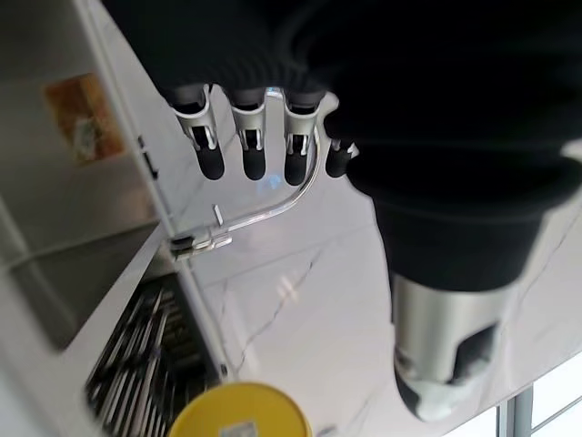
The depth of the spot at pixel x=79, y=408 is 144 millimeters.
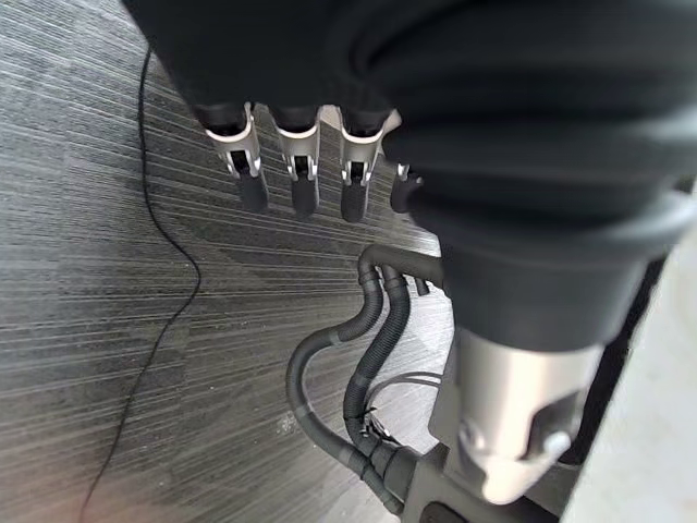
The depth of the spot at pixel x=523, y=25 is 40 millimeters.
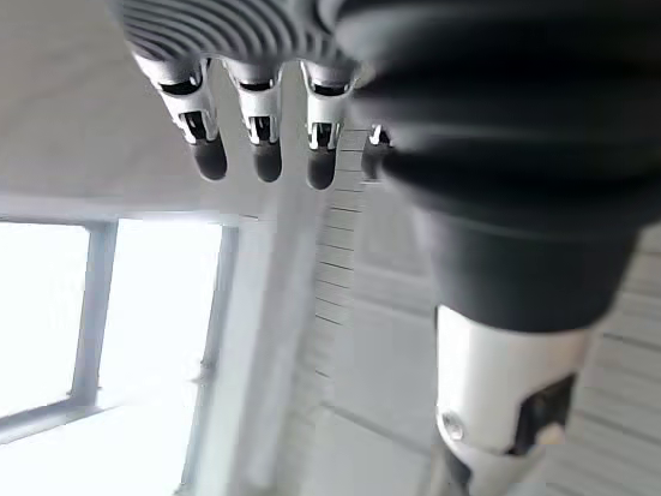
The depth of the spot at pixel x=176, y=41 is 91 millimeters.
